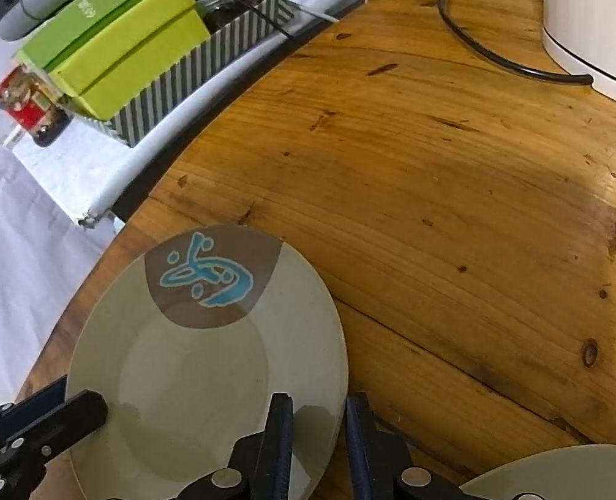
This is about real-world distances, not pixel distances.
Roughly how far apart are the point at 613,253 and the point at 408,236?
3.76 inches

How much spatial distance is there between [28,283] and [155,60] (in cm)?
88.3

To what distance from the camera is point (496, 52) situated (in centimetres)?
22.2

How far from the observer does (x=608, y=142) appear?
15.3 cm

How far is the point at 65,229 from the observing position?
2.971 feet

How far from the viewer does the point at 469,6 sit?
0.274m

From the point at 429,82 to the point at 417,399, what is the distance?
193 millimetres

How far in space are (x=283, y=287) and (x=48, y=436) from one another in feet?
0.404

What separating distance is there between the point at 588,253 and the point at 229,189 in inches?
7.58

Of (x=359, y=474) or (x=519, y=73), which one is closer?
(x=359, y=474)

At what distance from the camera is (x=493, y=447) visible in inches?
4.13

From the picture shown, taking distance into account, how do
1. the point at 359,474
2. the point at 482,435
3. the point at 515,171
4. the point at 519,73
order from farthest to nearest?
the point at 519,73
the point at 515,171
the point at 482,435
the point at 359,474

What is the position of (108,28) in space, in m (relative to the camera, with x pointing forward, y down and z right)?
(0.270, -0.214, -0.181)

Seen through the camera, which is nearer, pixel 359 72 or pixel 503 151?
pixel 503 151

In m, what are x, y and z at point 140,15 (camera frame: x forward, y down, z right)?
(0.281, -0.229, -0.156)

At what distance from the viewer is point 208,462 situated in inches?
5.06

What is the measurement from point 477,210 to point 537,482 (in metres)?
0.115

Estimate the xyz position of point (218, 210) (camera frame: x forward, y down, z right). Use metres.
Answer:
(0.214, -0.024, -0.052)

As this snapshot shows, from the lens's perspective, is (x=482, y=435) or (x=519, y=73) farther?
(x=519, y=73)

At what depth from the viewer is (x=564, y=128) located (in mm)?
167

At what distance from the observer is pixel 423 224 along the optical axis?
16.3 centimetres

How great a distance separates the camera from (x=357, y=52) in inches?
10.51

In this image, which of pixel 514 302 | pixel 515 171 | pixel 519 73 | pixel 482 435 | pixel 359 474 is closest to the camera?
pixel 359 474
